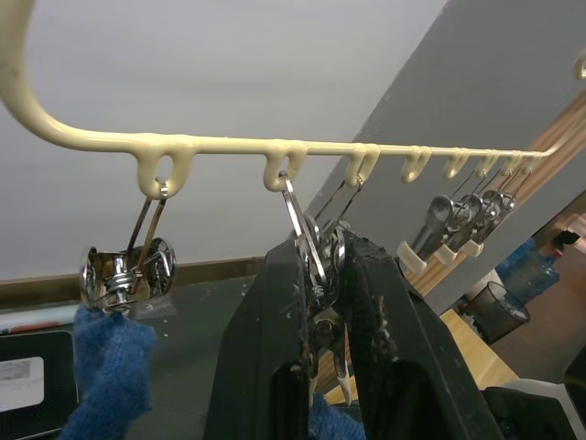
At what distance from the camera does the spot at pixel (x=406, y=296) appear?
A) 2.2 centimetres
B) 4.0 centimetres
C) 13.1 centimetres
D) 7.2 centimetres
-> D
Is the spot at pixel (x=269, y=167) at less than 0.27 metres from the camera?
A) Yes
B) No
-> A
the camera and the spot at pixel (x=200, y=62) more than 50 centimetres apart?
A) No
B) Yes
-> B
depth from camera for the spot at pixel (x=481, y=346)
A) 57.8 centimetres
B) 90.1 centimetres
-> A
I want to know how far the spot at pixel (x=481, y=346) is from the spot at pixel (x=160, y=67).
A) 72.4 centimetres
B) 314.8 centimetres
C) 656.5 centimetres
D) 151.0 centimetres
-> A
